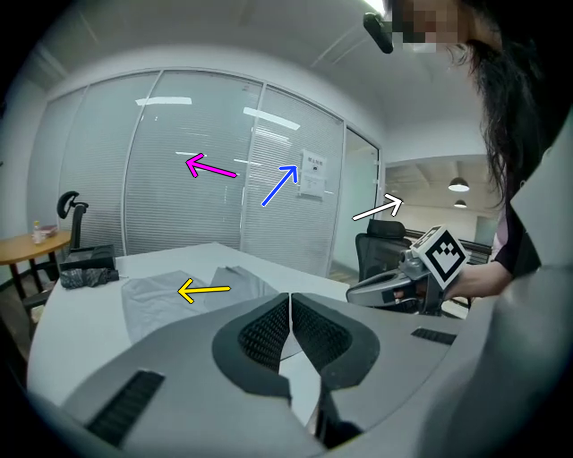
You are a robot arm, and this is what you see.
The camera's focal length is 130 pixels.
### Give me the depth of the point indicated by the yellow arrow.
37.1 cm.

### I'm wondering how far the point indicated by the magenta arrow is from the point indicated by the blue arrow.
96.8 cm.

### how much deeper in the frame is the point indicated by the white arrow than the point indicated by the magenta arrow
196.8 cm.

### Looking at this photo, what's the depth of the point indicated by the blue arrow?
130.2 cm.

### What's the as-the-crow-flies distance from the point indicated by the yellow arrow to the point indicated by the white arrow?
421.9 cm.

